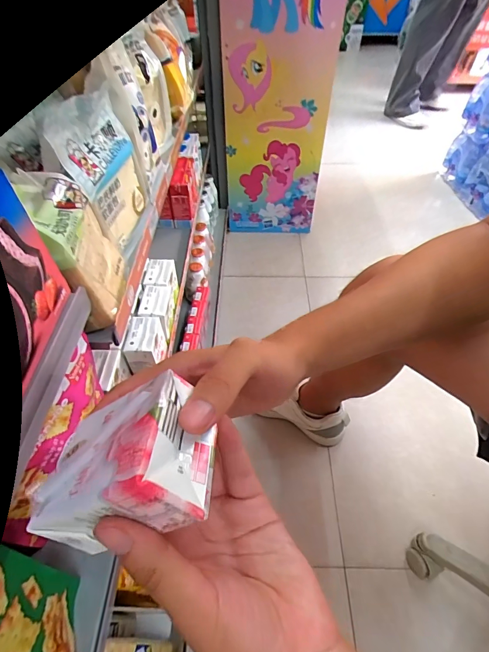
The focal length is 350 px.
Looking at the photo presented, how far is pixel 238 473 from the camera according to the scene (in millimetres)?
215

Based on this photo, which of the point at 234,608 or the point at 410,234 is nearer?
the point at 234,608

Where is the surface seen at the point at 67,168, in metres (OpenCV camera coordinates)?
(-0.171, -0.152, 0.339)

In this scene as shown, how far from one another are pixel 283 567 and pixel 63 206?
0.330 metres

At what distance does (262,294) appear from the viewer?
3.848 feet

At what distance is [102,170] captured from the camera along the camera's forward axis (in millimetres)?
384

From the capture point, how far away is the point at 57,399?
0.998ft

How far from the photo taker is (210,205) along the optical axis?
3.700ft

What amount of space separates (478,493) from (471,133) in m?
1.552

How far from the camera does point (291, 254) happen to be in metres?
1.303

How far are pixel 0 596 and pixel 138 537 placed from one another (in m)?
0.180

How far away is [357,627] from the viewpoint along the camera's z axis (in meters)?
0.608

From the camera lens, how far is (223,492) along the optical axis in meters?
0.229

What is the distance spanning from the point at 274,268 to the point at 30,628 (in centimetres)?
110.5

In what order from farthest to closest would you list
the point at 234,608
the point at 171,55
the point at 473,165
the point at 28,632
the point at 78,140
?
the point at 473,165 → the point at 171,55 → the point at 78,140 → the point at 28,632 → the point at 234,608

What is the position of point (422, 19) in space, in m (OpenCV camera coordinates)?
(1.059, -1.820, 2.087)

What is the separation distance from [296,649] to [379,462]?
699 millimetres

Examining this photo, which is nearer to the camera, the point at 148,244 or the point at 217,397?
the point at 217,397

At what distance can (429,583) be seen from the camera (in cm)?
64.4

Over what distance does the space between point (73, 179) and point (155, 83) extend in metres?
0.331

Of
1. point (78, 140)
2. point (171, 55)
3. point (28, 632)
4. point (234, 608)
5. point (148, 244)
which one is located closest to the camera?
point (234, 608)

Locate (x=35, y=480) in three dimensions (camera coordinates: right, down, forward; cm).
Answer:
(-17.5, 13.0, 29.5)

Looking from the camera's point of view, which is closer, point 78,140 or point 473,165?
point 78,140
